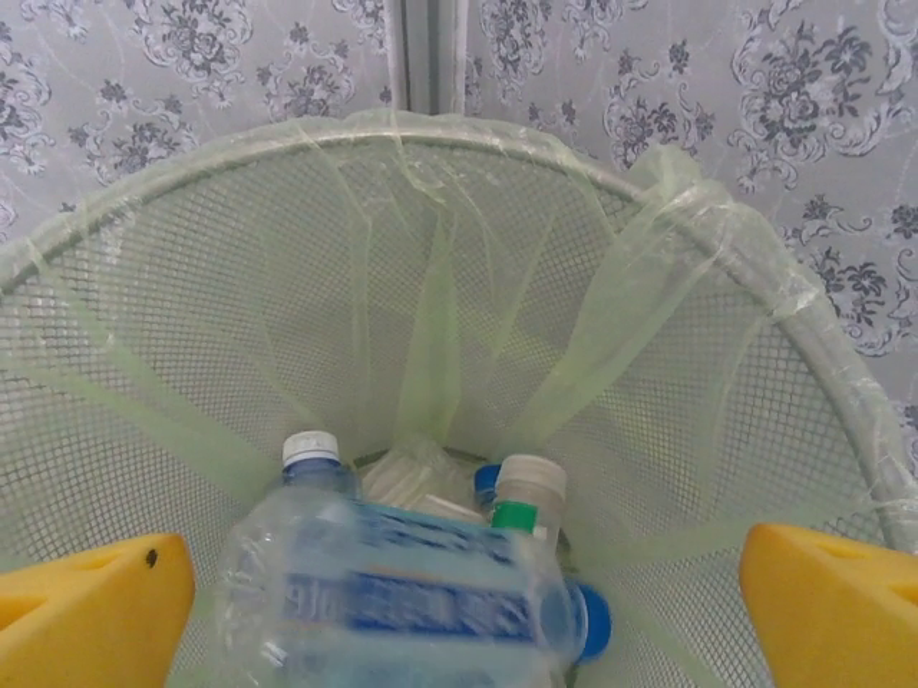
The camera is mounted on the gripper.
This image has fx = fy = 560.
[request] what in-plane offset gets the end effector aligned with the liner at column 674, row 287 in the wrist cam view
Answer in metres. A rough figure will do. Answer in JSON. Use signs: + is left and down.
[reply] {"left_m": -0.07, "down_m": -0.01}
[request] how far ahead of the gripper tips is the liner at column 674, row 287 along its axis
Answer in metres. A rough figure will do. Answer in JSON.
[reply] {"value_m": 0.10}
